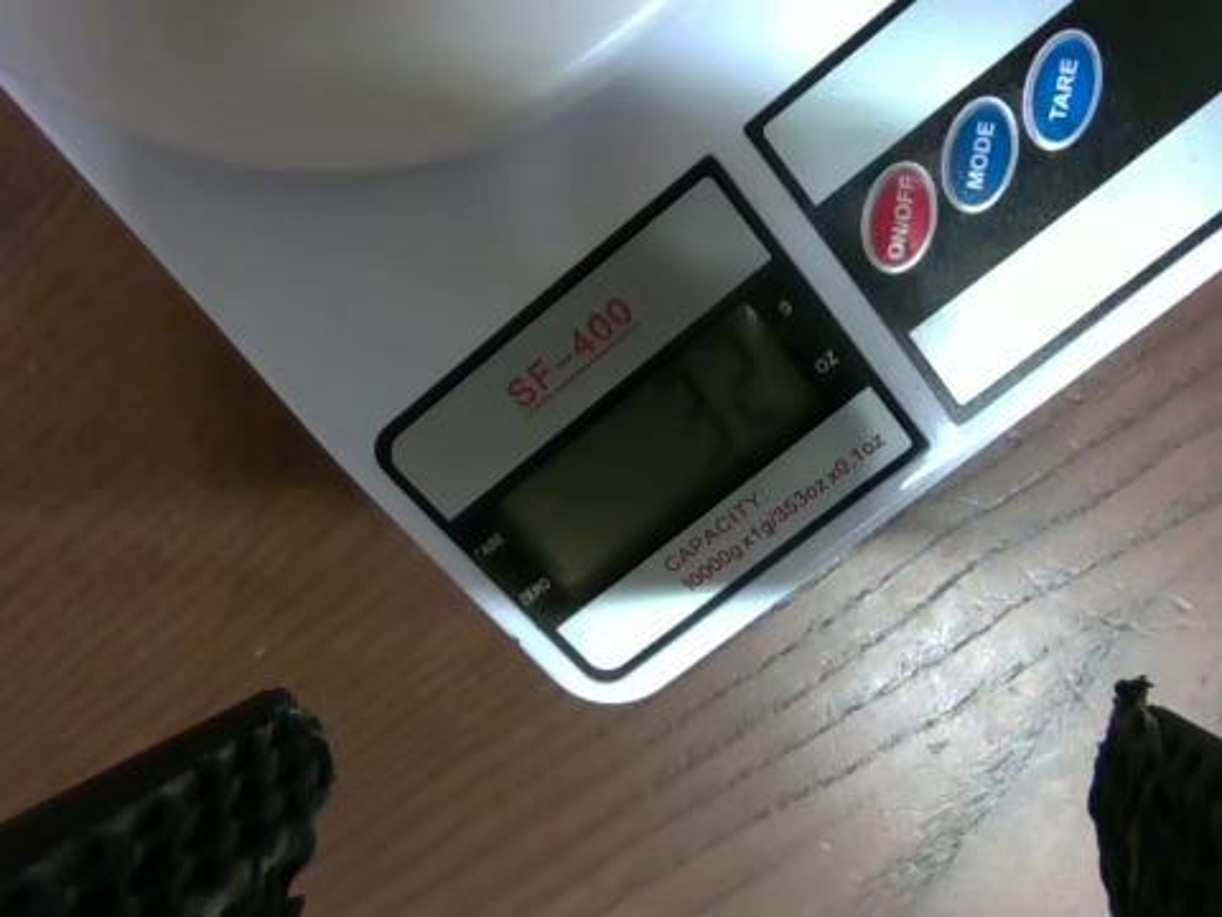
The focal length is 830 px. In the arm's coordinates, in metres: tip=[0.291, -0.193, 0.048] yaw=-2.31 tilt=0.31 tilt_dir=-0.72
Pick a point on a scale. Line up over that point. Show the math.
Scale: at (647, 334)
Where the gripper would land: (713, 623)
Gap right in the image: about -0.010 m
Gap up in the image: about 0.046 m
Image right, in the arm's axes = (cos(yaw), sin(yaw)) = (cos(-2.31), sin(-2.31)) = (-0.674, -0.739)
Image up, in the arm's axes = (-sin(yaw), cos(yaw)) = (0.739, -0.674)
Move = gap right * image right + gap up * image up = -0.010 * (-0.674, -0.739) + 0.046 * (0.739, -0.674) = (0.041, -0.024) m
Target = tip + move = (0.291, -0.193) + (0.041, -0.024) = (0.332, -0.217) m
Length of the move = sqrt(0.041^2 + (-0.024)^2) = 0.048 m
Lined up already (within 0.02 m)? 0.048 >= 0.02, so no
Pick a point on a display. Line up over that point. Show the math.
Display: at (721, 408)
Where the gripper would land: (713, 623)
Gap right in the image: about 0.001 m
Gap up in the image: about 0.036 m
Image right, in the arm's axes = (cos(yaw), sin(yaw)) = (cos(-2.31), sin(-2.31)) = (-0.674, -0.739)
Image up, in the arm's axes = (-sin(yaw), cos(yaw)) = (0.739, -0.674)
Move = gap right * image right + gap up * image up = 0.001 * (-0.674, -0.739) + 0.036 * (0.739, -0.674) = (0.026, -0.025) m
Target = tip + move = (0.291, -0.193) + (0.026, -0.025) = (0.317, -0.218) m
Length of the move = sqrt(0.026^2 + (-0.025)^2) = 0.036 m
Lined up already (within 0.02 m)? 0.036 >= 0.02, so no
